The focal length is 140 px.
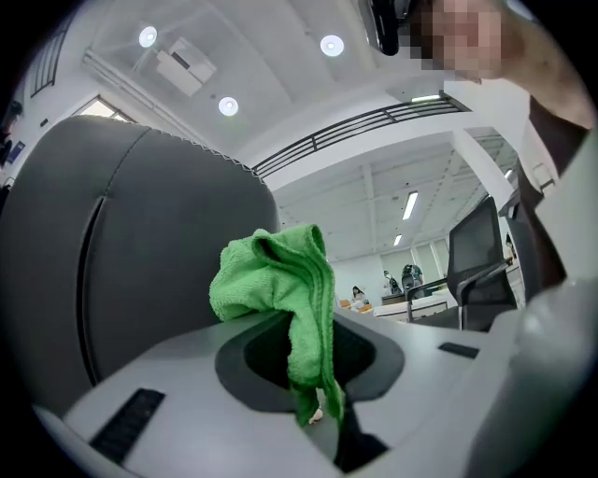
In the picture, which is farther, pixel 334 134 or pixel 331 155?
pixel 334 134

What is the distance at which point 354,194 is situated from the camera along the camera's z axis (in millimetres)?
2847

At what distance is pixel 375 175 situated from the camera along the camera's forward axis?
2.397m

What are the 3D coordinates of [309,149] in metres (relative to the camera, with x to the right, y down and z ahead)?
(0.164, -1.802, 2.610)

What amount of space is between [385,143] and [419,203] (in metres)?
2.592

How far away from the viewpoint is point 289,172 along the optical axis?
7.666 ft

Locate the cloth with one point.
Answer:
(279, 289)

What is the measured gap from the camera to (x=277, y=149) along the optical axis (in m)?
3.246

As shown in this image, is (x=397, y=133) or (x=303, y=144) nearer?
(x=397, y=133)

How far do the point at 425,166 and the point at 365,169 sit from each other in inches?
57.46

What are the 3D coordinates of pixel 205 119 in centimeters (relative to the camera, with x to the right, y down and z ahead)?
(-299.9, -367.2, 309.6)

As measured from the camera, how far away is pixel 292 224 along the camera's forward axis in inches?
139.98

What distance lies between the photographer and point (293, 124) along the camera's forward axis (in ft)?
11.271

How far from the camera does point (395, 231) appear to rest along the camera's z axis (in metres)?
4.734

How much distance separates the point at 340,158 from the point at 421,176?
205.3cm

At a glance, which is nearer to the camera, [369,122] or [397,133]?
[397,133]

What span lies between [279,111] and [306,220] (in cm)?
332.3

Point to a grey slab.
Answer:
(140, 260)

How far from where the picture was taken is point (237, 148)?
420.3 centimetres
